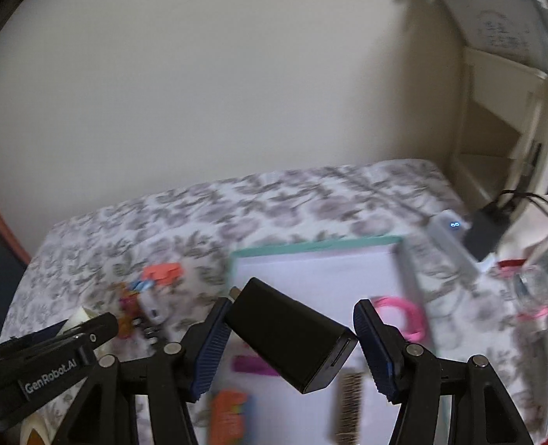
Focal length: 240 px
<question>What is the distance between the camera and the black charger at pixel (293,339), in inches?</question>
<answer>Its depth is about 3.3 inches.</answer>
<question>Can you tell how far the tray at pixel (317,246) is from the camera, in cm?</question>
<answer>Approximately 30.3 centimetres.</answer>
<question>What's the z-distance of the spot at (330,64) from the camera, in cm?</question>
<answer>Roughly 36.4 centimetres from the viewpoint.</answer>
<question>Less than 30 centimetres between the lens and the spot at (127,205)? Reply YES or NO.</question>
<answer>NO</answer>
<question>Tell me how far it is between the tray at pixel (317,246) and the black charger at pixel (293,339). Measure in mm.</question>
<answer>Straight line: 226 millimetres.</answer>
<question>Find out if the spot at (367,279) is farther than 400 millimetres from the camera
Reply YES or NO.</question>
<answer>NO</answer>
